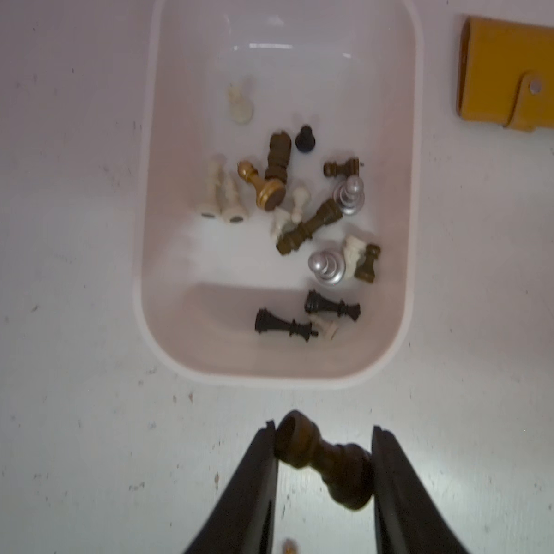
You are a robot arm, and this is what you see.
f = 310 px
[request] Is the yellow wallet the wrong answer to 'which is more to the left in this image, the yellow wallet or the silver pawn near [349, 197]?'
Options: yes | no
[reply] yes
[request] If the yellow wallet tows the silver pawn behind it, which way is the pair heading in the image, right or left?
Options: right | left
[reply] right
